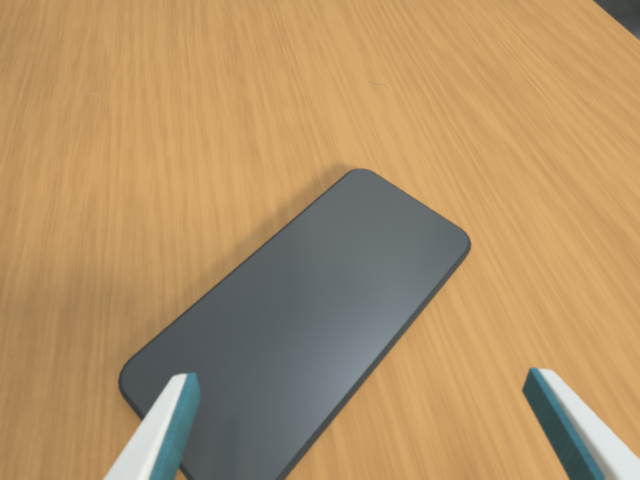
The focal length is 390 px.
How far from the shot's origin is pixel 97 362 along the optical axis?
156 millimetres

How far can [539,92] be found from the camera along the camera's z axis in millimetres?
250

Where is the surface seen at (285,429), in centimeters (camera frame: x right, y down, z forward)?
(-1.2, 6.6, 13.6)

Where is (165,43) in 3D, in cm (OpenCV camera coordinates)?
(-10.9, -13.9, 27.5)

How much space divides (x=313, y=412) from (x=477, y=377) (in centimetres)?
6.7

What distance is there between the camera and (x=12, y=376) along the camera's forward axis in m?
0.153

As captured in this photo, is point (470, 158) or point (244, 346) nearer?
point (244, 346)

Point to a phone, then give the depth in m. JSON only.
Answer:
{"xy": [298, 327], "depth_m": 0.156}

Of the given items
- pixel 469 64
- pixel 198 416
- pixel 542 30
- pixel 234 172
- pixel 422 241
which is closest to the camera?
pixel 198 416

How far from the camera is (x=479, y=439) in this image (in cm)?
14.2

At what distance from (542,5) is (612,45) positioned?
0.209 feet

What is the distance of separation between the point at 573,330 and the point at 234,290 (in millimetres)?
144

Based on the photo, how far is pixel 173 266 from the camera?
18.0 centimetres

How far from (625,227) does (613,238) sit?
11mm

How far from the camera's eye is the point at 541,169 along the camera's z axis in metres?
0.214

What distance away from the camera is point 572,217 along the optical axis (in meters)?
0.197

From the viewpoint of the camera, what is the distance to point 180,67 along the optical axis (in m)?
0.261

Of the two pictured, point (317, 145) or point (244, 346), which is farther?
point (317, 145)
